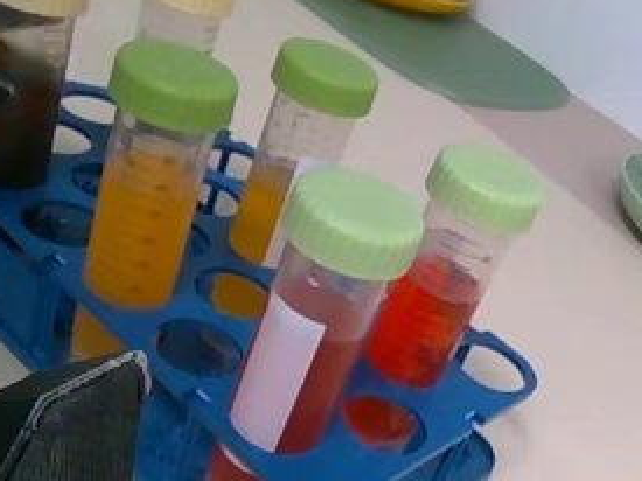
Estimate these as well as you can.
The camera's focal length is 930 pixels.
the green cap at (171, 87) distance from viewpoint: 0.245 metres.
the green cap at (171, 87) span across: 0.033 metres.
